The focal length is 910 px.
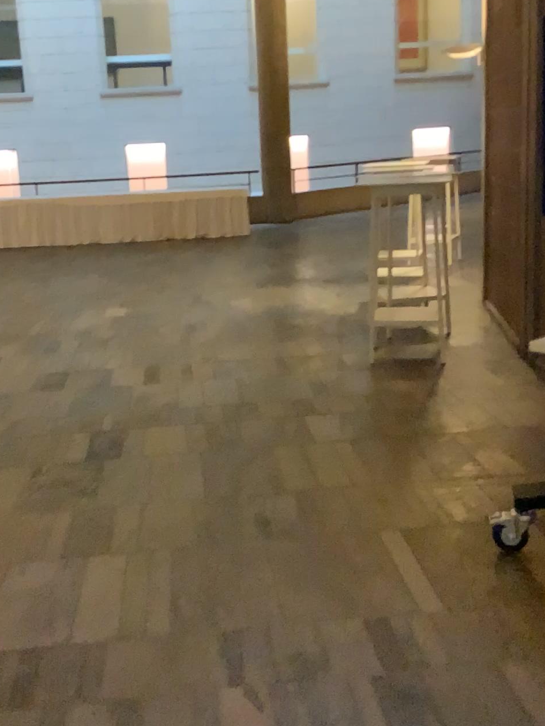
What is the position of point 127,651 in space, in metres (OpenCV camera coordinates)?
(-0.44, 0.87, 2.80)

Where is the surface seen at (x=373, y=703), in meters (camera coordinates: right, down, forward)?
(0.27, 0.91, 2.50)

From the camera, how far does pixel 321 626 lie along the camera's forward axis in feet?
9.51

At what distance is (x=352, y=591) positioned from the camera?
10.2 feet

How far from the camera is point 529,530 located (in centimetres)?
337

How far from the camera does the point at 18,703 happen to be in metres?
2.56

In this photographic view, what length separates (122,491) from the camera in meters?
4.00

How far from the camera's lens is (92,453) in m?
4.48

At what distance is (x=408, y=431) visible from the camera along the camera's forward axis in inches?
182

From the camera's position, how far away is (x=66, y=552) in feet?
11.3

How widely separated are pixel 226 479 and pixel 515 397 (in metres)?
1.83

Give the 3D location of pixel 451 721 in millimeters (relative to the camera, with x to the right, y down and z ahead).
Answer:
(457, 916, 2415)

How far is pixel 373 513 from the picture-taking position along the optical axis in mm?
3688
